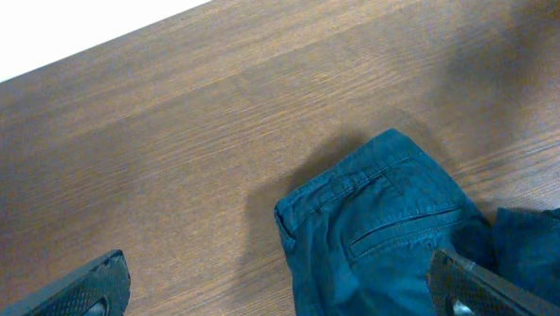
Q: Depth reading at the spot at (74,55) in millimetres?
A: Its depth is about 479 millimetres.
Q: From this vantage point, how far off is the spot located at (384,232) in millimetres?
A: 304 millimetres from the camera.
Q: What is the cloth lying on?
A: a brown wood-grain surface
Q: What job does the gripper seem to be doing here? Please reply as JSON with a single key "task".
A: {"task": "handling a piece of clothing or cloth"}
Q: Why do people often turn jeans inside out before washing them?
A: It helps keep the outer color from fading and wearing.
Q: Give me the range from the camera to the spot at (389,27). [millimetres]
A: Close to 429 millimetres.
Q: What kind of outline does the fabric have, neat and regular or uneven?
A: The fabric has an uneven, crumpled outline with folds and rounded corners.
